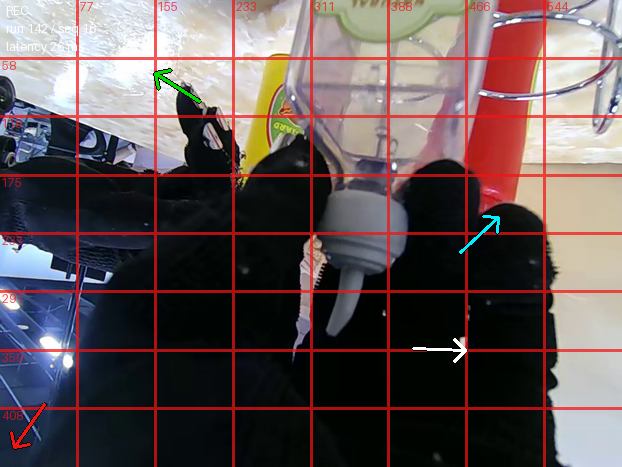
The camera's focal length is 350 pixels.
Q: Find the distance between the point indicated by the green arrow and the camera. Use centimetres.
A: 40.3
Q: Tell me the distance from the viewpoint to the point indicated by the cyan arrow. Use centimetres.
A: 10.2
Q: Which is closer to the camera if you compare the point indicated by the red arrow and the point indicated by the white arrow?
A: point indicated by the white arrow
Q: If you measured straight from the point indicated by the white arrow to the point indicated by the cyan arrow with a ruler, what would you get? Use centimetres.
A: 4.1
